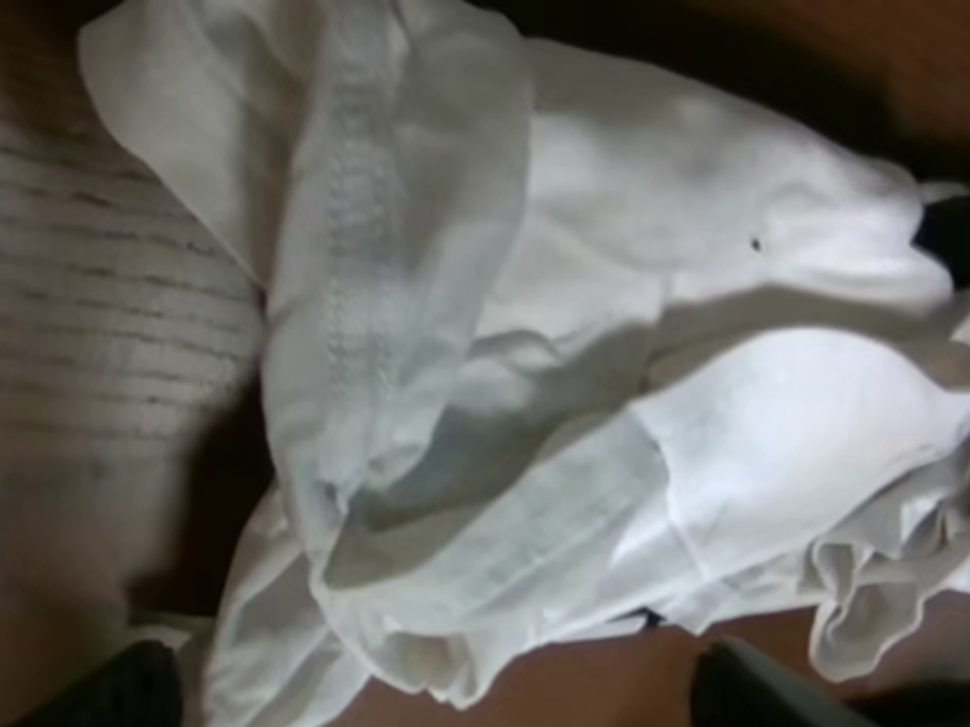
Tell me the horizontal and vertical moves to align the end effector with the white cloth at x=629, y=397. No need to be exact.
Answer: 41 mm right, 5 mm up
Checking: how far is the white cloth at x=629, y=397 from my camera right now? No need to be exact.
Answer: 159 mm
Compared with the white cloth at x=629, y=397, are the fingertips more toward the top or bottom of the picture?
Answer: bottom
